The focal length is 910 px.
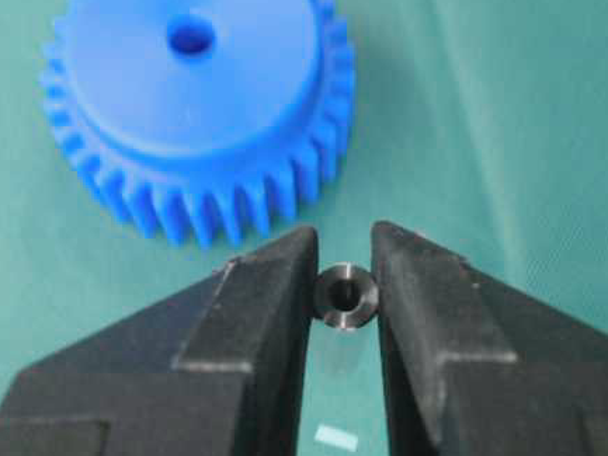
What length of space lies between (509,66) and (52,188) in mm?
145

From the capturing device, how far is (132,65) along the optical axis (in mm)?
234

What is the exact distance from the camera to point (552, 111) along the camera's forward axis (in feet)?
0.911

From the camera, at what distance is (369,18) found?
290mm

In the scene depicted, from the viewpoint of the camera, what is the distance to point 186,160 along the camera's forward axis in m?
0.227

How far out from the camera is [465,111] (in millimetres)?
279

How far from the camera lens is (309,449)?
252mm

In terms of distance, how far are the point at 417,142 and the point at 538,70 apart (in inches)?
1.81

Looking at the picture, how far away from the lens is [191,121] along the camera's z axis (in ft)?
0.751

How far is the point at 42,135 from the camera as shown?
28.0 centimetres

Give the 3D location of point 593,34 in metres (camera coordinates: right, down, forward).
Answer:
(0.092, -0.062, 0.287)

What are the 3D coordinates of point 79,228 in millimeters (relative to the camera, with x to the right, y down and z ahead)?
(-66, 0, 270)

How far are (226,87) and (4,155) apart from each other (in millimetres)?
85

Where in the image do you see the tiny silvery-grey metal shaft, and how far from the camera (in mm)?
(344,296), 158 mm

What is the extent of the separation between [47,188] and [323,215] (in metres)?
0.083
